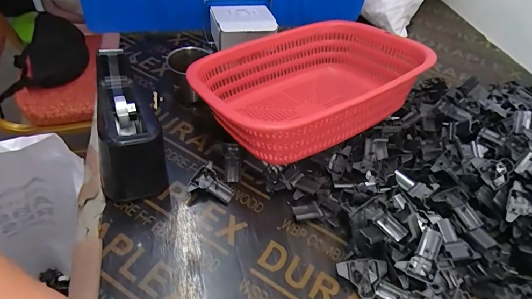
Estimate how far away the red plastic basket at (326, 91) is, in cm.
54.2
